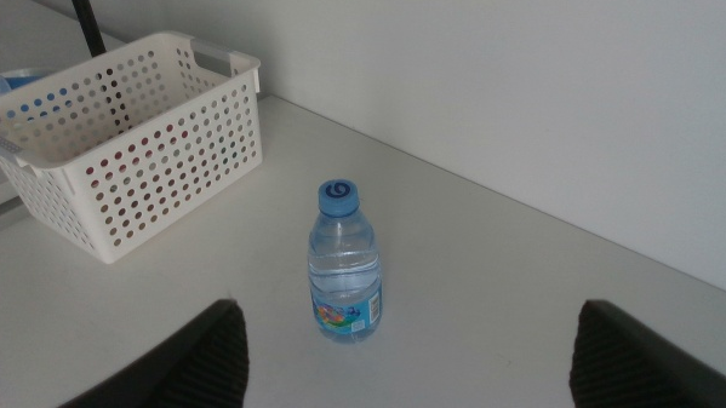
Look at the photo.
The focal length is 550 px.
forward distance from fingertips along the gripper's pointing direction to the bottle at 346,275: 12 in
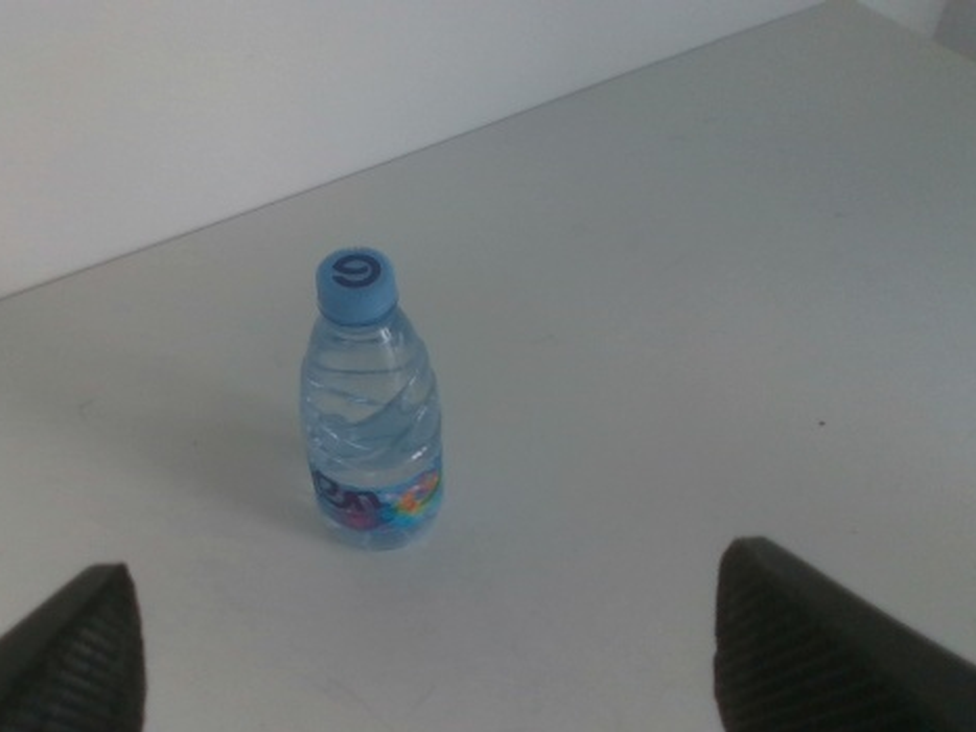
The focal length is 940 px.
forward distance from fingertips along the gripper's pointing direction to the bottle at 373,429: 11 in
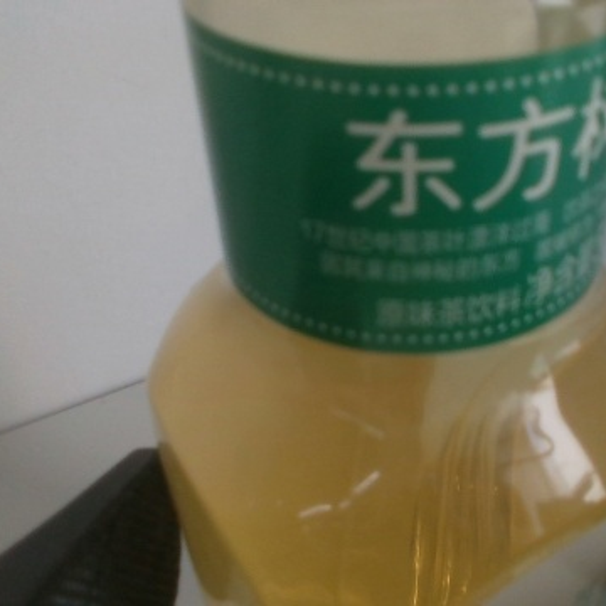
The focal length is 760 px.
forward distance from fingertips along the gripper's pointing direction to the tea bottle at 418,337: 8 in
